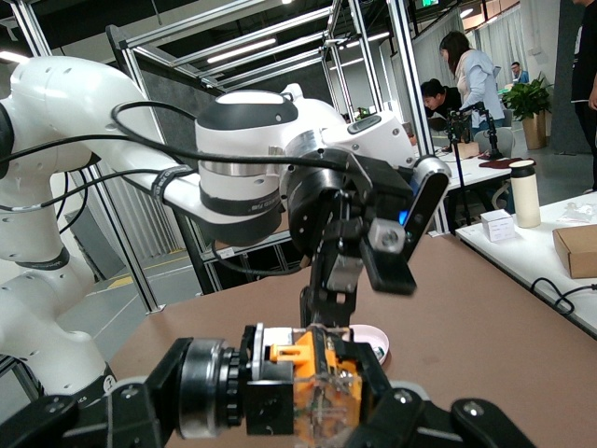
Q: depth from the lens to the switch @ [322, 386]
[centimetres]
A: Around 12.3 cm
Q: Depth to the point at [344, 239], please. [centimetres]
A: Around 31.4 cm
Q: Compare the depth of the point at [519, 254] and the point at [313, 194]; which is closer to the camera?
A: The point at [313, 194]
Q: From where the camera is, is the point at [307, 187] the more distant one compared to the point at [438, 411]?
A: Yes
